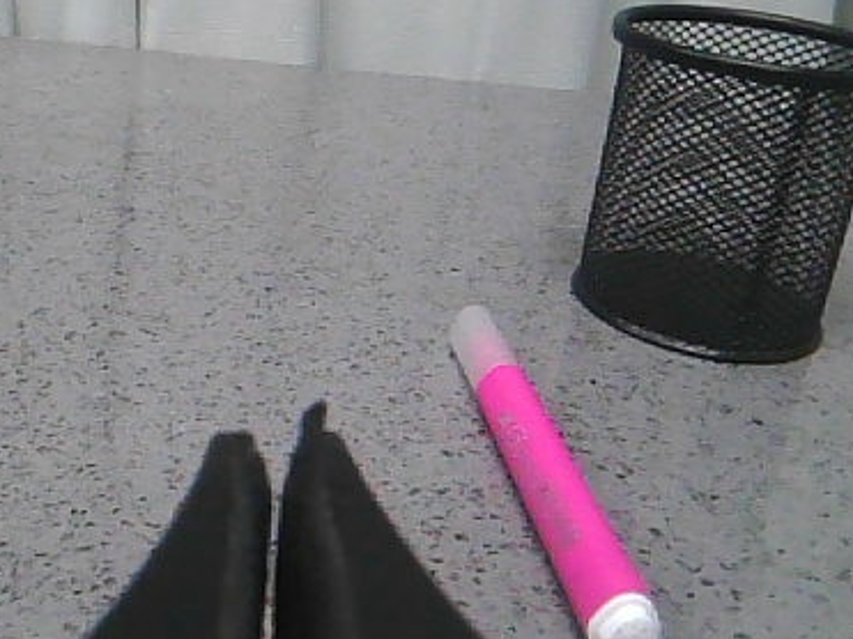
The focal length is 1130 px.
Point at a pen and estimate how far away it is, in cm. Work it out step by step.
Pixel: (552, 481)
Edges: (519, 500), (582, 471)
Apparent size = √((582 - 519)² + (500 - 471)²) = 69 px
True size ≈ 1.6 cm
Distance = focal length · true size / apparent size = 1130 · 1.6 / 69 = 26.2 cm
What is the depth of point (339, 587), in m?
0.083
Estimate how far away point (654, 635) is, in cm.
22.8
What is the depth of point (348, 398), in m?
0.318
